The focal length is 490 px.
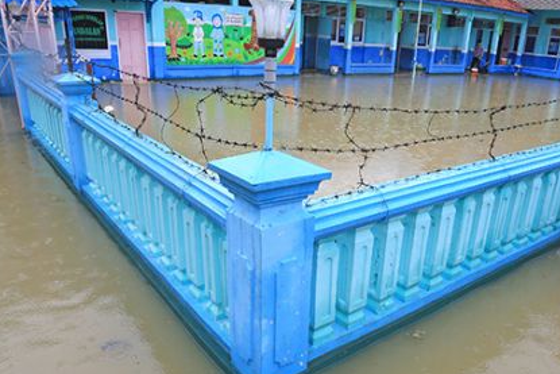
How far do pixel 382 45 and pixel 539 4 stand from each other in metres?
9.29

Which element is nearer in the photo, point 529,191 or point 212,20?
point 529,191

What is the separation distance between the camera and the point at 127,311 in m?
3.55

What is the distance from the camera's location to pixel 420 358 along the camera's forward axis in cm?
301

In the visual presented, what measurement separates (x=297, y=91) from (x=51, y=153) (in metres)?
10.6

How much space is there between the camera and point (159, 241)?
370 cm

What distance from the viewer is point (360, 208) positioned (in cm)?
273

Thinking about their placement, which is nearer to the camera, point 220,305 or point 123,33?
point 220,305

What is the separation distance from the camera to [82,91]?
5.39 metres

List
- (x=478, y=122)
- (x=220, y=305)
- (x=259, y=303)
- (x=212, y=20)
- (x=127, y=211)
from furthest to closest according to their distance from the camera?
(x=212, y=20) > (x=478, y=122) > (x=127, y=211) > (x=220, y=305) > (x=259, y=303)

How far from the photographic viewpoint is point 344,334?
293 cm

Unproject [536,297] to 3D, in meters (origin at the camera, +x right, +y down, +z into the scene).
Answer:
(2.14, 0.91, 3.78)

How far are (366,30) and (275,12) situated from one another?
846 inches

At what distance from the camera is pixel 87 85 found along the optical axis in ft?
17.6

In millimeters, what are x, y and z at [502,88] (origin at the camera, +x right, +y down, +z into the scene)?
(9364, -4099, 20114)

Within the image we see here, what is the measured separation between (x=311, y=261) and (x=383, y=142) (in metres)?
7.23

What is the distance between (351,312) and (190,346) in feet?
3.50

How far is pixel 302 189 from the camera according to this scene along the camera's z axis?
2313 millimetres

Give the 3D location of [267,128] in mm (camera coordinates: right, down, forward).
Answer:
(-49, -277, 2466)

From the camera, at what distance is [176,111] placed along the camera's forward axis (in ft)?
35.0

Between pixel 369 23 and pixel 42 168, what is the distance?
18.9 meters

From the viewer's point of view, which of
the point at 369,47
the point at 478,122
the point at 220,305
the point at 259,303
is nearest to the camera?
the point at 259,303

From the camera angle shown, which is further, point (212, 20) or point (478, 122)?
point (212, 20)
